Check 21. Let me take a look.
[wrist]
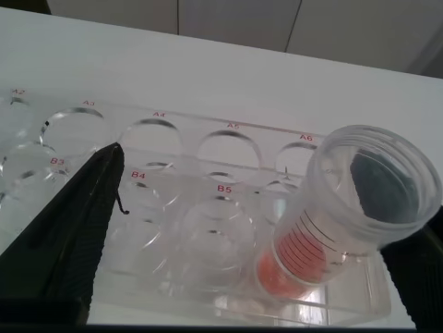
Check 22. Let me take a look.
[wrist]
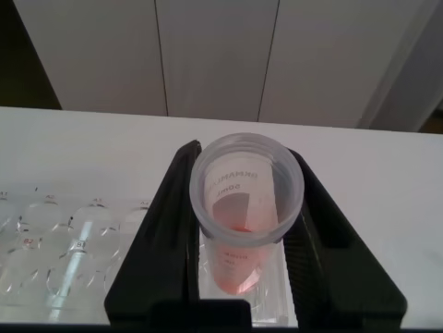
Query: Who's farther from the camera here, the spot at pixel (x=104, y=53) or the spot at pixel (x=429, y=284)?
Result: The spot at pixel (x=104, y=53) is the farther one.
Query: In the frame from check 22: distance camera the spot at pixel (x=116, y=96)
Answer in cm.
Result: It's about 113.1 cm away.
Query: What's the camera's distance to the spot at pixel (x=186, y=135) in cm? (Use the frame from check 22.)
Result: 36.0 cm.
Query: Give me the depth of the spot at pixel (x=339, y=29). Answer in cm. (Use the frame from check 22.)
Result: Roughly 84.6 cm.
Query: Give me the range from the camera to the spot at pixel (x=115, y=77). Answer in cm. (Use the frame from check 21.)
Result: Its depth is about 25.8 cm.
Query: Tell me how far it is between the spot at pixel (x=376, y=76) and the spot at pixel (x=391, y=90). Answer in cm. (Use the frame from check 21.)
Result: They're about 2.1 cm apart.
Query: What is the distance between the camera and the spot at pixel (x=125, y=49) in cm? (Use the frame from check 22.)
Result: It's about 101.8 cm away.
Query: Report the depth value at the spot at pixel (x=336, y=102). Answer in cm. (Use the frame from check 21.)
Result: Close to 26.9 cm.
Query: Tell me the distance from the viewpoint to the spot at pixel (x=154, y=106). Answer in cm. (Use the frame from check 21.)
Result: I'd say 24.3 cm.
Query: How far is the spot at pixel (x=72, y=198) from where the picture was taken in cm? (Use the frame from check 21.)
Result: About 8.7 cm from the camera.
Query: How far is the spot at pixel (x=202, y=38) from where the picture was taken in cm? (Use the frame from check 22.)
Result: Roughly 102.8 cm.
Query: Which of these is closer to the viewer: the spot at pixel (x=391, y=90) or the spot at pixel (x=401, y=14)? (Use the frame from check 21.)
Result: The closer one is the spot at pixel (x=391, y=90).
